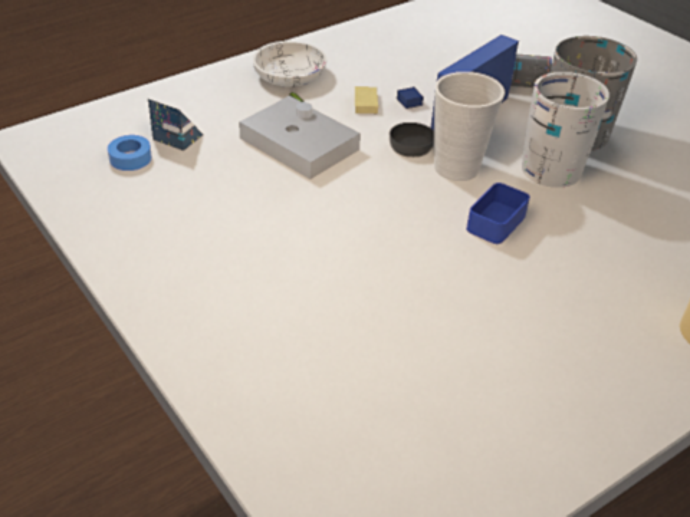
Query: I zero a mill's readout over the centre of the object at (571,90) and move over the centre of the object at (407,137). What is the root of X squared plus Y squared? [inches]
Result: ~7.0 inches
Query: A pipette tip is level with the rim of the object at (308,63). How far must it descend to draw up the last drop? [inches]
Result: ~1.0 inches
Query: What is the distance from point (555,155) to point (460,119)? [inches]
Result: ~5.0 inches
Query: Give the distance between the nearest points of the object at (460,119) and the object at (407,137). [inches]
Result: ~0.5 inches
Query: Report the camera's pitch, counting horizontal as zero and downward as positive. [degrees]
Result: ~41 degrees
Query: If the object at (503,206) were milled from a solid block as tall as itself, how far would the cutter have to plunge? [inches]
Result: ~1.1 inches
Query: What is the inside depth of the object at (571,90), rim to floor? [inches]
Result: ~4.3 inches
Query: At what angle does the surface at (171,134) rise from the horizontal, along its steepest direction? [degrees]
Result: ~90 degrees
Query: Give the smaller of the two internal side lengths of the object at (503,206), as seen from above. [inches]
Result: ~1.7 inches
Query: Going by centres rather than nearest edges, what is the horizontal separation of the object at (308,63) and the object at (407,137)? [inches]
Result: ~9.5 inches
